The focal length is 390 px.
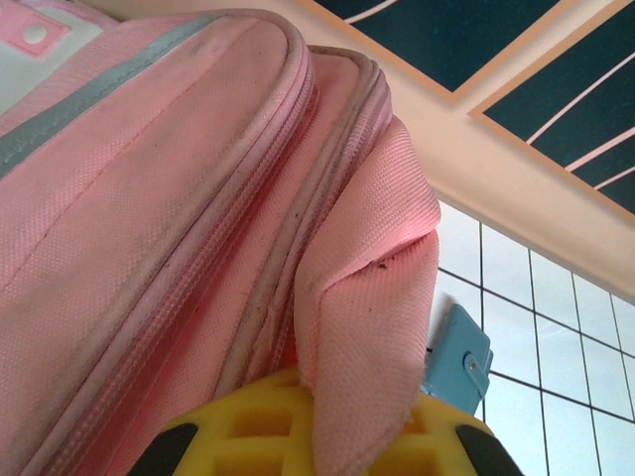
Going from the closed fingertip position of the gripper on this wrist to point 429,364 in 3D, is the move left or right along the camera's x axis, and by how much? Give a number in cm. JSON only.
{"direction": "right", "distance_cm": 11.5}

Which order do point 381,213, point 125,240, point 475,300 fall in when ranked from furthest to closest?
point 475,300 > point 125,240 > point 381,213

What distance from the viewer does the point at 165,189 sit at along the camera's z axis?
108 millimetres

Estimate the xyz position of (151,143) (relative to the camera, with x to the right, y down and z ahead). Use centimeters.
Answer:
(-5.0, -2.9, 11.9)

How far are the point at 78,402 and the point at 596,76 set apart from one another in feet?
1.51

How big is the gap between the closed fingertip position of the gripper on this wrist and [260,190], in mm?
52

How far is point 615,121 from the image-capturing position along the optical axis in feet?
1.31

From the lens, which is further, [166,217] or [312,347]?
[166,217]

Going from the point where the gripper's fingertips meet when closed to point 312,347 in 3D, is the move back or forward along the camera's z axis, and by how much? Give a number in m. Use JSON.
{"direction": "back", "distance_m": 0.023}

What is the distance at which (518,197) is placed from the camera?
518 millimetres

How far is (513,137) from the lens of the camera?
0.44 m

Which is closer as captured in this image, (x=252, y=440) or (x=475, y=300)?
(x=252, y=440)

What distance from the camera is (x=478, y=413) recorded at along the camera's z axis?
0.42m

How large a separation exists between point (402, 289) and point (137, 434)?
2.71 inches

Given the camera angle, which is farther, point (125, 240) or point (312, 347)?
point (125, 240)

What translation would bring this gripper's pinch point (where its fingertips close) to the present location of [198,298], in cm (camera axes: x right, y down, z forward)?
(-3.1, -1.9, 0.4)

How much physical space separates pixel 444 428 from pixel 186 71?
12.6 cm

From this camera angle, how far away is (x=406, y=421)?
0.06m

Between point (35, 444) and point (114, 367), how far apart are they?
0.02 metres

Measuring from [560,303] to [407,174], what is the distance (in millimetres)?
589

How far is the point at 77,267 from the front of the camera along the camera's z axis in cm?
10.0

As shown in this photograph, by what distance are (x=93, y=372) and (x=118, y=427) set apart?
0.55 inches

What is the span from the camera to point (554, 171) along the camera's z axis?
473 mm

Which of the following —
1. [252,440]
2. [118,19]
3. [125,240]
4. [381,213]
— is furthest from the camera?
[118,19]

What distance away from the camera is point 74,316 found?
93 millimetres

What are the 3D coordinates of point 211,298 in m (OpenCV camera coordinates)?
(-0.026, 0.015, 0.097)

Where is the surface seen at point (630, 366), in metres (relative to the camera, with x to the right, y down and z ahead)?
(0.481, 0.193, 0.594)
